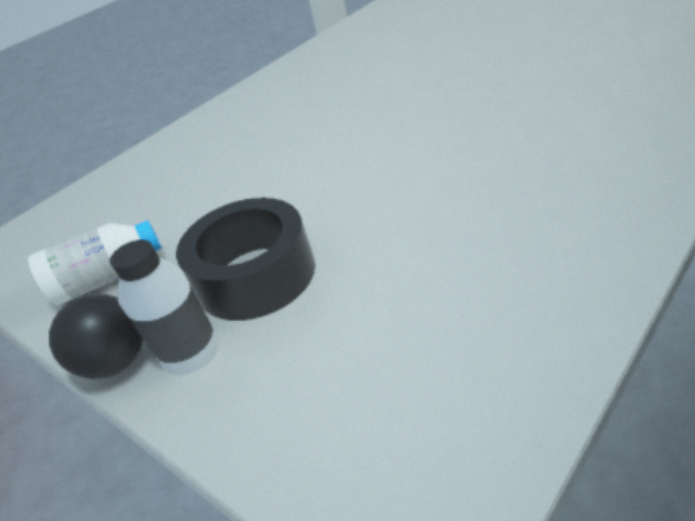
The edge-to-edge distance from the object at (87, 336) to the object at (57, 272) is 6.1 centimeters.
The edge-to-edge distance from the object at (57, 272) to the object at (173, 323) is 9.7 centimeters.
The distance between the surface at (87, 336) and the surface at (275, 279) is 14.4 centimeters.
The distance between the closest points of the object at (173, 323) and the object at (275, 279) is 1.3 centimeters.
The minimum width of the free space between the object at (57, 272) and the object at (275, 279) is 4.6 centimeters.
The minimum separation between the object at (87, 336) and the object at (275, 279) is 4.7 centimeters.
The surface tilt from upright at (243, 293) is 0°.
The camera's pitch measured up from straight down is 50°.
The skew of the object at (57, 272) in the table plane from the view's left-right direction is 25°.
